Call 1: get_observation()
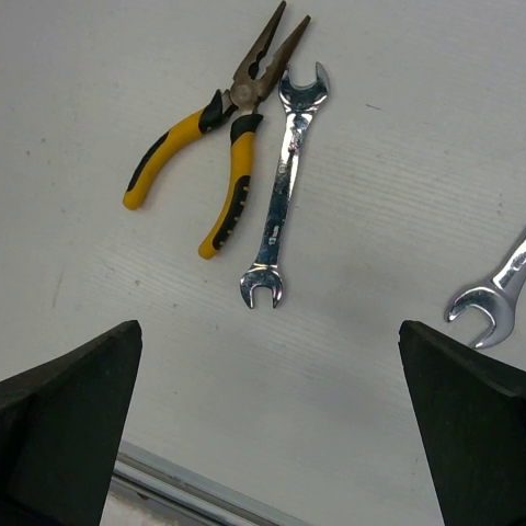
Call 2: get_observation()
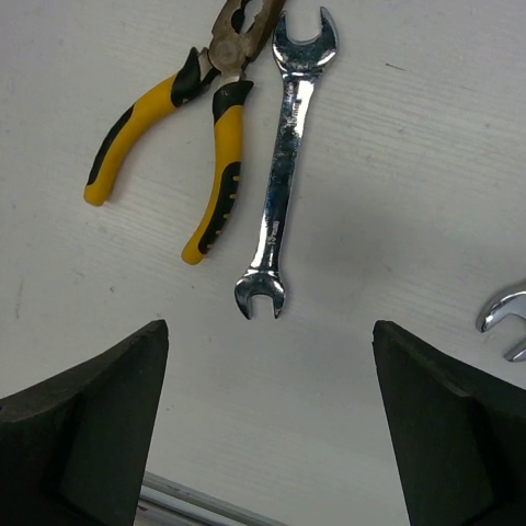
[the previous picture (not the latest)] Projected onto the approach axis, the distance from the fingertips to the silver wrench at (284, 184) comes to 13.9 centimetres.
